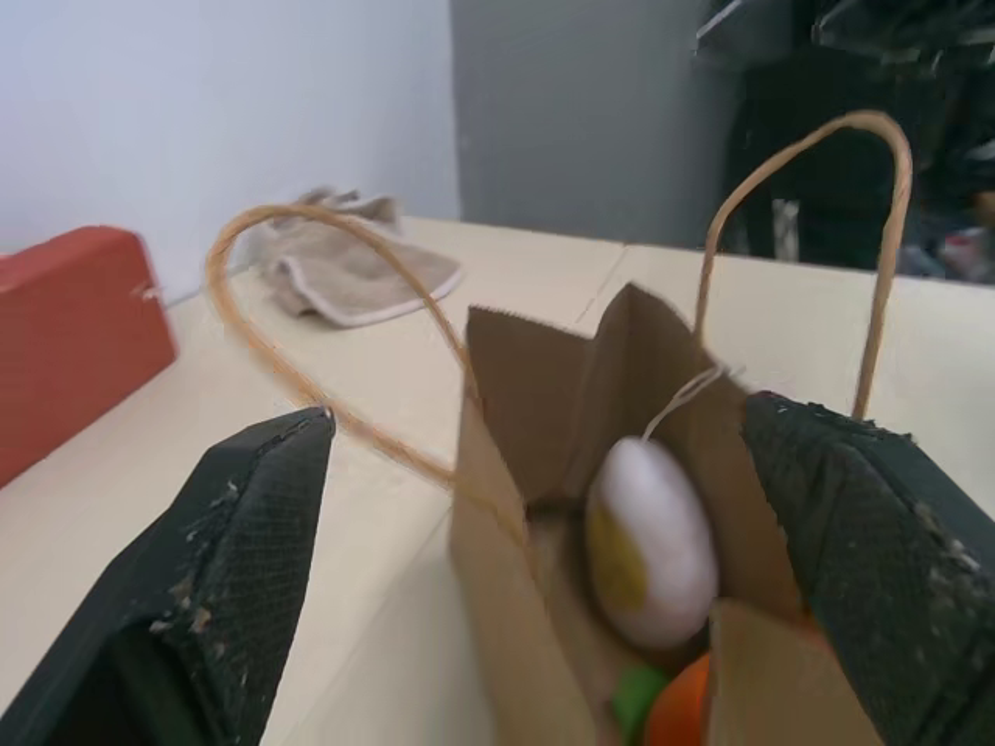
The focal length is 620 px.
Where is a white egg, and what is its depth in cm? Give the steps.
Pixel: (650, 555)
Edge pixels: (626, 438), (670, 646)
Span in the image = √((670 - 626)² + (646 - 438)²) = 213 px
Physical span ≈ 9.0 cm
Depth = focal length · physical span / span in the image = 620 · 9.0 / 213 = 26.2 cm
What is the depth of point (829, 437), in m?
0.079
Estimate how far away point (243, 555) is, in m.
0.066
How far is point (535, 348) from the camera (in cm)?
26.2
